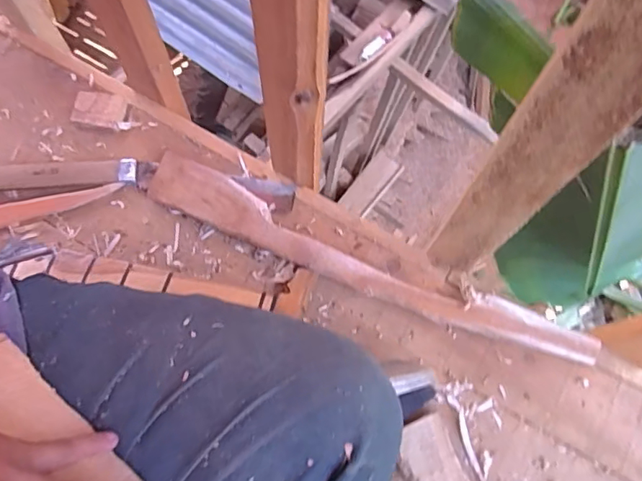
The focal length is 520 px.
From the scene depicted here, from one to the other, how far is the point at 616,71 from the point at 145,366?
32.2 centimetres

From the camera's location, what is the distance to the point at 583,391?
0.52m

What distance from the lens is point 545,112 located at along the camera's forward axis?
0.30m

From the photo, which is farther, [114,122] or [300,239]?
[114,122]

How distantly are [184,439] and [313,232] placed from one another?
0.30 m

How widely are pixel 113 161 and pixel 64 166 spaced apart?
2.11 inches

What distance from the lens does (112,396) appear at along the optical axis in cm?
33.8

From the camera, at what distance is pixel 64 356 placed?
0.36 metres

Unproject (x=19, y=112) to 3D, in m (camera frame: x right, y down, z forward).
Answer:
(-0.367, -0.156, 0.635)

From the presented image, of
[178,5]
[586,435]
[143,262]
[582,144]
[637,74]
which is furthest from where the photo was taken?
[178,5]

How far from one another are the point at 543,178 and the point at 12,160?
580 millimetres

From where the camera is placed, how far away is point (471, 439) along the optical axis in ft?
1.67

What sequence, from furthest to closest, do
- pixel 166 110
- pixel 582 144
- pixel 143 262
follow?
pixel 166 110, pixel 143 262, pixel 582 144

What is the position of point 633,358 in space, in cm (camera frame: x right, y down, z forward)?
(31.3, 11.9, 51.1)

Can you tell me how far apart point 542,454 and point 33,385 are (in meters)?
0.45

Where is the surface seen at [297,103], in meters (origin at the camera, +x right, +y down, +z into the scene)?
(-0.020, -0.122, 0.458)

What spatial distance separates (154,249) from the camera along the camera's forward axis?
1.893 ft

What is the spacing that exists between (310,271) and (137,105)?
0.987ft

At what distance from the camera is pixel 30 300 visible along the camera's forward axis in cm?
40.4

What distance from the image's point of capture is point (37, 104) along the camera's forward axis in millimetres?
636

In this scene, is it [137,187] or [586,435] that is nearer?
[586,435]

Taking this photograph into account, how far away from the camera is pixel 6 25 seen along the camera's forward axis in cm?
66.6

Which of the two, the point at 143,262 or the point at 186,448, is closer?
the point at 186,448
